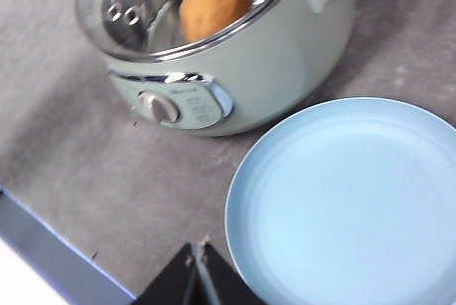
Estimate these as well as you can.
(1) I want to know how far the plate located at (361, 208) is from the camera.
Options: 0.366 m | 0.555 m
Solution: 0.366 m
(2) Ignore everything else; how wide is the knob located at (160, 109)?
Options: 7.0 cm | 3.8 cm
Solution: 3.8 cm
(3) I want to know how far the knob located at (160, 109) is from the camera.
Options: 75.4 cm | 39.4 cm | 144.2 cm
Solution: 39.4 cm
